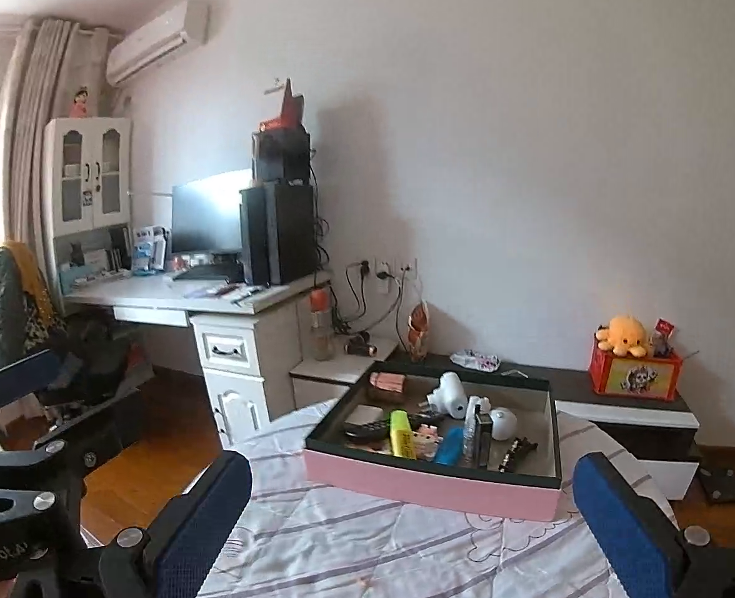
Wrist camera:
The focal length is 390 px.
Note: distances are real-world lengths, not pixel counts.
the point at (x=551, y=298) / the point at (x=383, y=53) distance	3.9 ft.
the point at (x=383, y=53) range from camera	4.4 ft.
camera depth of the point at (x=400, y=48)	4.4 ft.
